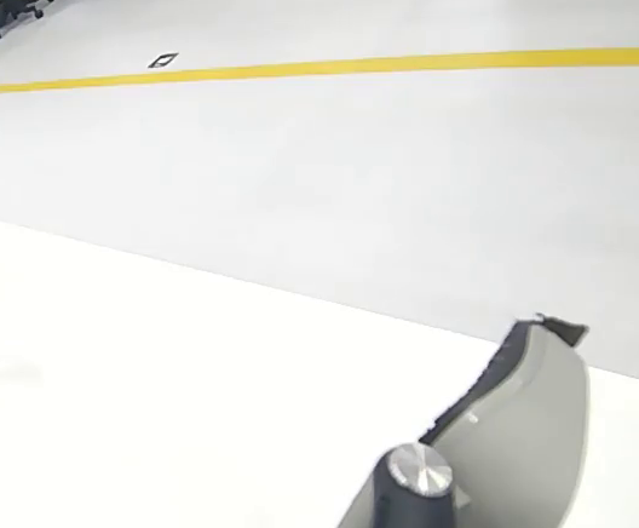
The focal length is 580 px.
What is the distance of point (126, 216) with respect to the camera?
1805 mm

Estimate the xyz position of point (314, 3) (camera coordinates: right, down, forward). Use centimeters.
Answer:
(-2.7, -111.4, 258.7)

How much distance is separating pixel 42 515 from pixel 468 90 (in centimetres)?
174.1

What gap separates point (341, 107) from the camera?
77.53 inches

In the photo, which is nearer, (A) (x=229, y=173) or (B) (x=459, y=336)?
(B) (x=459, y=336)

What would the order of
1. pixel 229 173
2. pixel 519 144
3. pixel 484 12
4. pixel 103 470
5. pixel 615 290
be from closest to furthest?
pixel 103 470 → pixel 615 290 → pixel 519 144 → pixel 229 173 → pixel 484 12

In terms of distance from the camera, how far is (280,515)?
39.9cm

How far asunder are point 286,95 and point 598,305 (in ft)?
4.15

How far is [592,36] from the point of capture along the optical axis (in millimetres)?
1939

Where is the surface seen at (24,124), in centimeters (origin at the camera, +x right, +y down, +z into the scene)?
(-134.6, -68.3, 248.2)

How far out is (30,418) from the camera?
493 mm

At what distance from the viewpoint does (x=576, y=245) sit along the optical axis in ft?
4.52

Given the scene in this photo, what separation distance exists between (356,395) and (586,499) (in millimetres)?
152

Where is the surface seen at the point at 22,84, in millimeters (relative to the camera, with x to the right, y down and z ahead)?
(-1525, -981, 2789)

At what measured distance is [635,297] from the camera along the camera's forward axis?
125.7 cm

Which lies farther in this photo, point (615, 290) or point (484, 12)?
point (484, 12)

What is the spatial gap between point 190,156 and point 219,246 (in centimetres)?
51.6

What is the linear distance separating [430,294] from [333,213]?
14.90 inches

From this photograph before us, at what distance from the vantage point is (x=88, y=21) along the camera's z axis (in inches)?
127.20

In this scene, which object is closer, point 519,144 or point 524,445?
point 524,445

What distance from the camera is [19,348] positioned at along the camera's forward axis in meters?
0.56

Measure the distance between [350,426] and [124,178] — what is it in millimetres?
1730

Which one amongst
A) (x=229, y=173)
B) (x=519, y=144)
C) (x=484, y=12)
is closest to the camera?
(x=519, y=144)
